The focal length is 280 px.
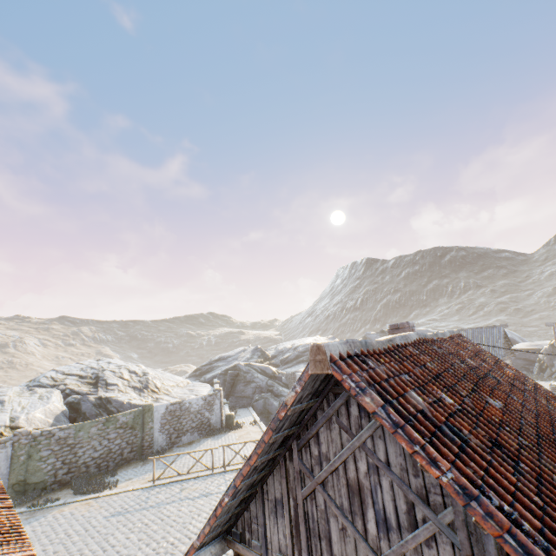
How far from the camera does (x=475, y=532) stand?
255 cm

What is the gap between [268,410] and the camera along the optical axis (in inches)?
1162

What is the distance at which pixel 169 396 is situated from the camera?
26266 millimetres

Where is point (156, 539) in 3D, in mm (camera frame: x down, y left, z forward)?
(9135, 4227, 9695)

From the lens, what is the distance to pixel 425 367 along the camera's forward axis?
424 cm

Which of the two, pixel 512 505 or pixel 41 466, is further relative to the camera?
pixel 41 466

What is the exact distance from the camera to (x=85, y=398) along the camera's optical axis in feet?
64.2

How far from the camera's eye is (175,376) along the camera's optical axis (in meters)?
36.2

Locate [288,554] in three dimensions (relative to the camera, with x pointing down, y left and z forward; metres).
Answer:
(3.77, -0.15, 3.79)

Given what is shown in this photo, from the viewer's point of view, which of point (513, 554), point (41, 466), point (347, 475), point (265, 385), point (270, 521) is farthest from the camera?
point (265, 385)

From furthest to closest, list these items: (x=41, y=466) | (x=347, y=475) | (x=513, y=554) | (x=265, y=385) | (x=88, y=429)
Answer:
(x=265, y=385)
(x=88, y=429)
(x=41, y=466)
(x=347, y=475)
(x=513, y=554)

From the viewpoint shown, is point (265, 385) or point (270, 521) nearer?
point (270, 521)

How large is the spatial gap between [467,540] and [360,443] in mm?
1158

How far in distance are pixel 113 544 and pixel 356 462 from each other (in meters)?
11.6

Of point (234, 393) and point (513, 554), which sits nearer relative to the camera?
point (513, 554)

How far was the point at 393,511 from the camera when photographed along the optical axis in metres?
3.03

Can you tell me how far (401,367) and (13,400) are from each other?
23.3 metres

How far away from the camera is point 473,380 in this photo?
4746mm

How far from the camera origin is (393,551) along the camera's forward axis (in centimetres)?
296

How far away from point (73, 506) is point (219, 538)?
13199 mm

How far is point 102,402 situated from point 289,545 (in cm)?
2108

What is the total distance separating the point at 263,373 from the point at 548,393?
29647 millimetres

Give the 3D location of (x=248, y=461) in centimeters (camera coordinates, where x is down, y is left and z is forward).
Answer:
(242, 38, 366)
